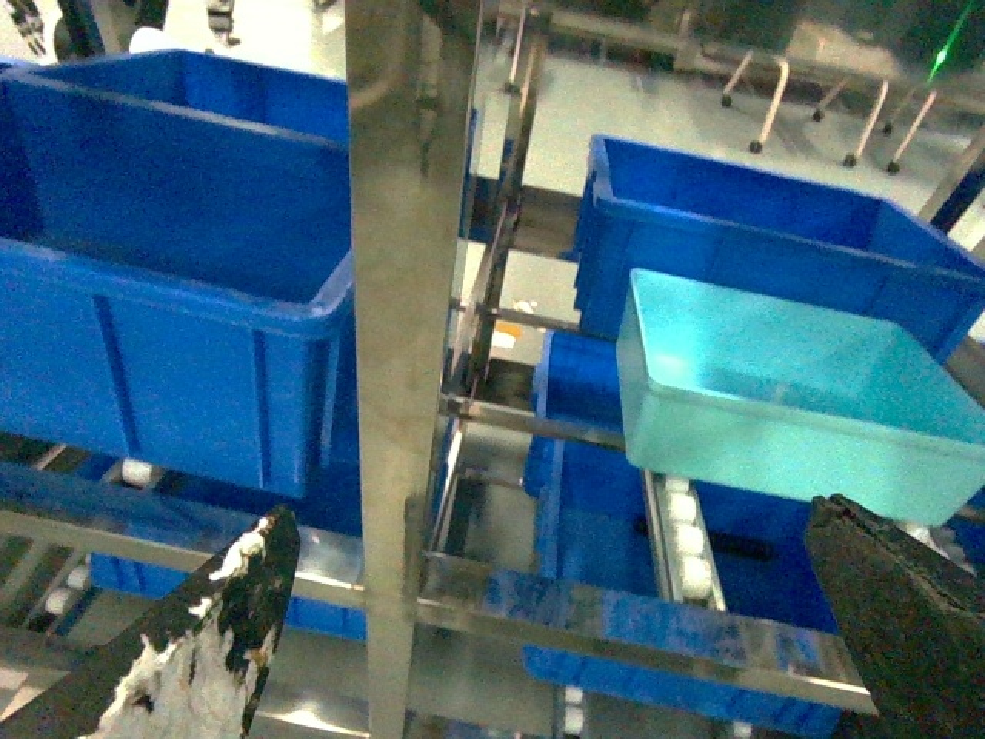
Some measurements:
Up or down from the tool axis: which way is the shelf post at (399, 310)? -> down
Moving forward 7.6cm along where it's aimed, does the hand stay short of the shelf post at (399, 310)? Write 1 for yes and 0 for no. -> 1
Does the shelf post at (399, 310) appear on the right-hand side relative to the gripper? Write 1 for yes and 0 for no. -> 0
